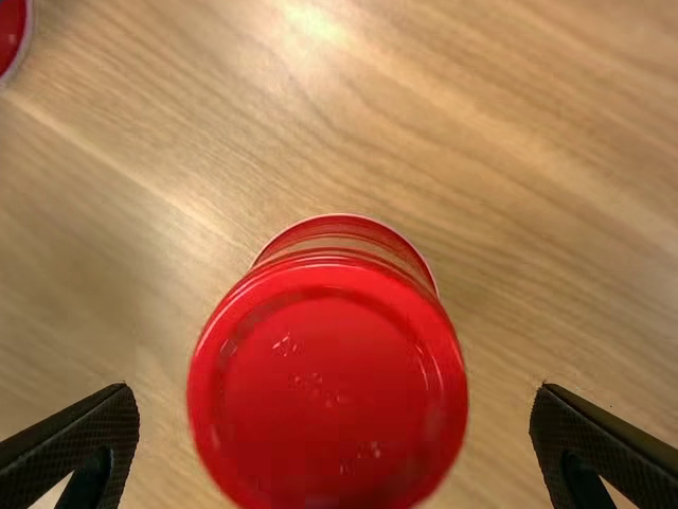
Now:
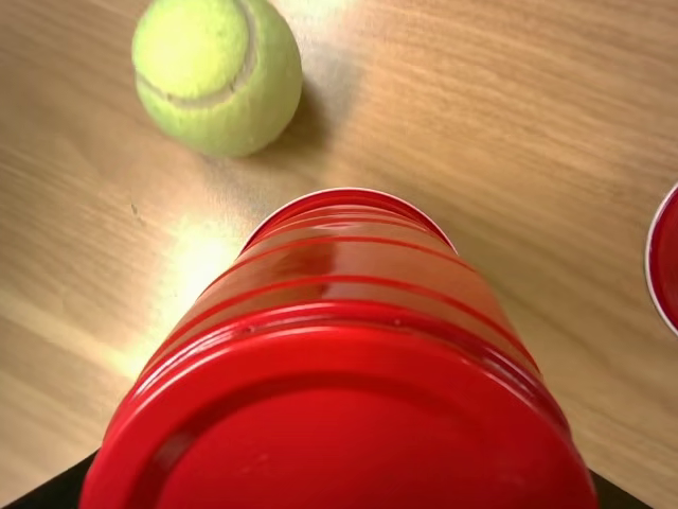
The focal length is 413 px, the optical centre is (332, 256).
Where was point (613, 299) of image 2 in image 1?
out of view
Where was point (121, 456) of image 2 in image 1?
on the gripper
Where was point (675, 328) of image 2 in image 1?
out of view
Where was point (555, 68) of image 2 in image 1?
[635, 375]
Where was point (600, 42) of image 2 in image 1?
[677, 361]
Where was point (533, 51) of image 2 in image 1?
[618, 356]
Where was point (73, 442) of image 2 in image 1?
on the gripper
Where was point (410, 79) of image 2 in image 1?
[504, 360]
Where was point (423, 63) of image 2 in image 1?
[518, 348]
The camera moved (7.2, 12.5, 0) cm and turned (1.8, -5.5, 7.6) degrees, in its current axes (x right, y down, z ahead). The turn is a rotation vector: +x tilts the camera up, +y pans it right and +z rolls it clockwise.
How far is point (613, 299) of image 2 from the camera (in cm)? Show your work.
Match in image 1: out of view, so can't triangulate
Depth ≈ 17.8 cm
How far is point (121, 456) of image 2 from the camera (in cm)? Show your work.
Match in image 1: it moves with the camera, so can't triangulate
Depth ≈ 6.1 cm
